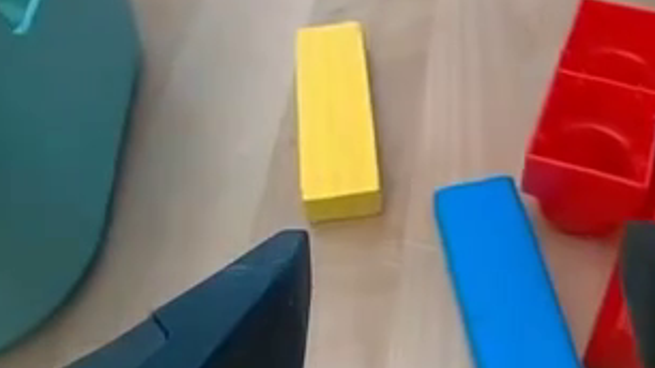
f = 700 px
Operator: need distance the red block at <593, 142> to the yellow bar block at <337, 144>
(in inches) Round it.
Robot: 3 inches
Operator: I'd like the distance from the camera to the yellow bar block at <337, 144>. (in inches) Round it.
Robot: 8 inches
Operator: What would you say the width of the yellow bar block at <337, 144> is (inches)? Round it.
Robot: 1 inch
